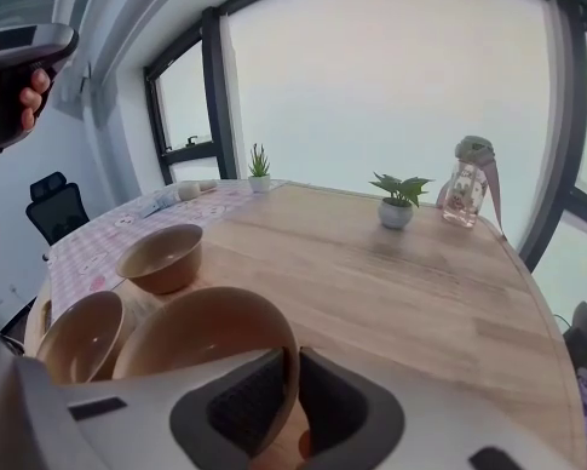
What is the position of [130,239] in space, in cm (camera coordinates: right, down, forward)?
(-37.9, 0.0, 34.3)

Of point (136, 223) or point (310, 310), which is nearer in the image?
point (310, 310)

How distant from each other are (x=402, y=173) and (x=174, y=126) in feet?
5.602

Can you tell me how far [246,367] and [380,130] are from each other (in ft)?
2.928

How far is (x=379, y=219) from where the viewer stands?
33.9 centimetres

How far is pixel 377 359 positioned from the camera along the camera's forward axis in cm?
11.5

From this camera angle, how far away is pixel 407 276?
0.641 ft

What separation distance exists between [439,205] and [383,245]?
304 millimetres

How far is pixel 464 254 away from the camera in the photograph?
0.225 meters

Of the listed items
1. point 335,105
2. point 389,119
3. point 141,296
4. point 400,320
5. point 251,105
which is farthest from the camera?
point 251,105

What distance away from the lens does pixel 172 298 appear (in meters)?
0.183

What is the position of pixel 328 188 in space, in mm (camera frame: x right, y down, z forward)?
(106, -143, 551)

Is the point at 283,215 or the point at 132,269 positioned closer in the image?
the point at 132,269

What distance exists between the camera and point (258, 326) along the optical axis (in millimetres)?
125

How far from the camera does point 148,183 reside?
4.677 feet

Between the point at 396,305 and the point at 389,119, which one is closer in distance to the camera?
the point at 396,305

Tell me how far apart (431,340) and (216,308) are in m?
0.187

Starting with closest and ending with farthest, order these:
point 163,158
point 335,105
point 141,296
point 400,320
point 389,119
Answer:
point 400,320, point 141,296, point 389,119, point 335,105, point 163,158

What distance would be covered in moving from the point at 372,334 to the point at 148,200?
0.871 m

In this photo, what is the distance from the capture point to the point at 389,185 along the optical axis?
0.952ft

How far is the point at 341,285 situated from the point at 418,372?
0.370 feet

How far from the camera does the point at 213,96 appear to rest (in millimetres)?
897

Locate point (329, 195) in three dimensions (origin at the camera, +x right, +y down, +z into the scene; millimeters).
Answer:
(97, -107, 486)
